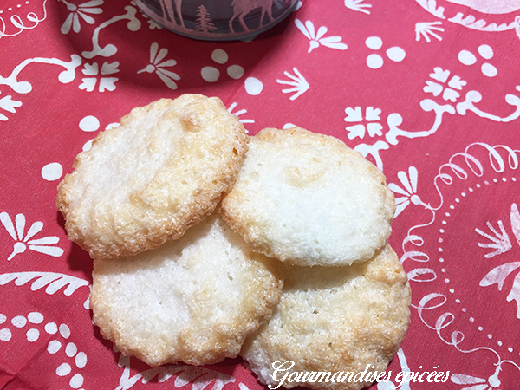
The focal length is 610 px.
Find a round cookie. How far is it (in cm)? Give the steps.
Location: (152, 176)
Endpoints: (68, 235), (235, 117)
Span in the image = √((235 - 68)² + (235 - 117)²) = 204 px
Actual span ≈ 6.8 cm
Distance = focal length · actual span / span in the image = 610 · 6.8 / 204 = 20.3 cm
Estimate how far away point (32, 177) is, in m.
0.243
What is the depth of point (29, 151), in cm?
24.8
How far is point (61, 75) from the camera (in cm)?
26.7
